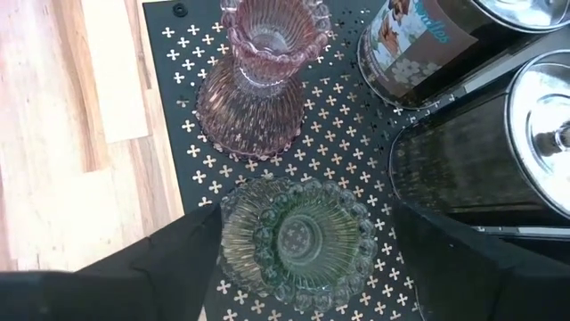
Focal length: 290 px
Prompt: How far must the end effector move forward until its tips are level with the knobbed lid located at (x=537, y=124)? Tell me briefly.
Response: 0.9 inches ahead.

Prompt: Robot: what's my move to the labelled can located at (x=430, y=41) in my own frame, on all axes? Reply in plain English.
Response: 2.6 inches to the right, 2.4 inches up and 2.6 inches forward from the fingertips.

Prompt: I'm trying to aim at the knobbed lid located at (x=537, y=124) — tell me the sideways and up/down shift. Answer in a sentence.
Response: I'd say 3.8 inches to the right and 1.1 inches up.

